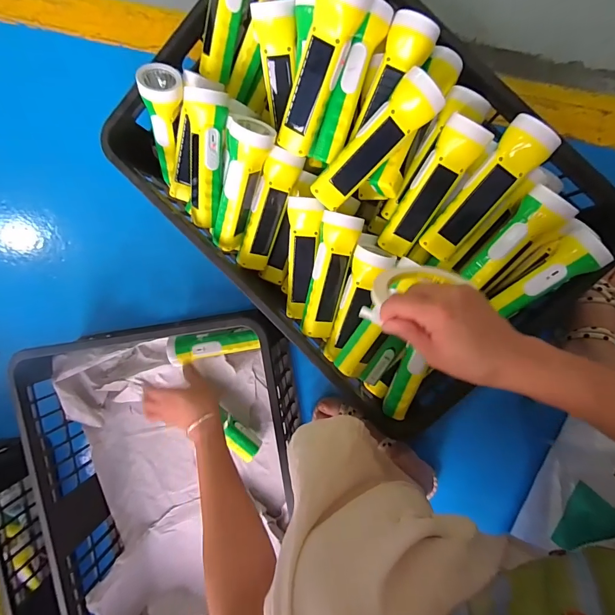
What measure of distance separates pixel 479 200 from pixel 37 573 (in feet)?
3.075

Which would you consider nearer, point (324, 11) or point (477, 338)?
point (477, 338)

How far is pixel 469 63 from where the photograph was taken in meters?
0.414

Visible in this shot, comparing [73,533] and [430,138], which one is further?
[73,533]

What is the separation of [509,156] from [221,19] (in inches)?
14.71

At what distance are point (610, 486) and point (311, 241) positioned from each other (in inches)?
20.06

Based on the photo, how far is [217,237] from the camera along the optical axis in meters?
0.505

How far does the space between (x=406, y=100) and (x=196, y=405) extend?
0.447 m

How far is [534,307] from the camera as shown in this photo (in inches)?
17.85

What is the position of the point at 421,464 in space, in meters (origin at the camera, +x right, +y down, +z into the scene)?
(0.177, 0.244, 0.561)

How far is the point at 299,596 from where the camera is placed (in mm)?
222

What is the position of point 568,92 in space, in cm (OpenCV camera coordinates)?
(38.6, -31.7, 53.4)

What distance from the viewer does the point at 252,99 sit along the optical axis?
1.661 ft

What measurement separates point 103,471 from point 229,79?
0.697 m

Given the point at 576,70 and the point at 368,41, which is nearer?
the point at 368,41

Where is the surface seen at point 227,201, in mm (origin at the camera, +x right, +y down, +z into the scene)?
(-104, -138, 470)

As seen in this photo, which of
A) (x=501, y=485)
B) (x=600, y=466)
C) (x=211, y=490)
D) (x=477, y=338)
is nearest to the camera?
(x=477, y=338)

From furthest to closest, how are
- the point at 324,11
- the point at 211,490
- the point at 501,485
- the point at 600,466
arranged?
the point at 501,485, the point at 600,466, the point at 211,490, the point at 324,11

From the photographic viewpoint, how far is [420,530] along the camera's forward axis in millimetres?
259

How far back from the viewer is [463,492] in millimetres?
598

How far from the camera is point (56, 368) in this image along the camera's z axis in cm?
59.7

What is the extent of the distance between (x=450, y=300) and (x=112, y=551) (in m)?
0.774

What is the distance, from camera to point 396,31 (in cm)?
39.4
